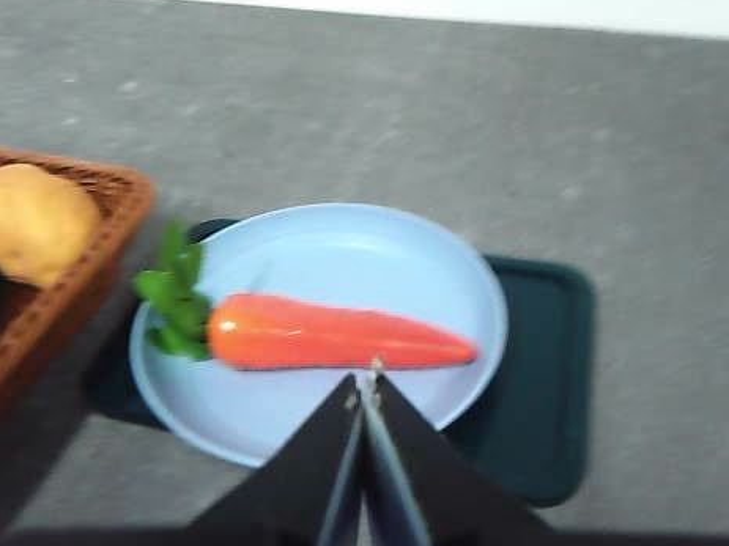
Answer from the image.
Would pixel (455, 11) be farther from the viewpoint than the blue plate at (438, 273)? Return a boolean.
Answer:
true
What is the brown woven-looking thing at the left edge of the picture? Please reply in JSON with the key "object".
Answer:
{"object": "basket"}
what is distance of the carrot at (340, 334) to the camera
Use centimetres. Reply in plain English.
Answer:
Its depth is about 36.8 centimetres.
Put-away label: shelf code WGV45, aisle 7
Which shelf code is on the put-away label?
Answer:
WGV45
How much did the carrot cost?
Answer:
Can't tell from the photo
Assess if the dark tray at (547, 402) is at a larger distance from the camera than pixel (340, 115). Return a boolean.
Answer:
false
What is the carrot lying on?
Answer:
A light blue plate
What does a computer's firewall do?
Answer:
Filters network traffic
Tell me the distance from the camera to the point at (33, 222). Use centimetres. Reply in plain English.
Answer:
Somewhere near 38.8 centimetres.
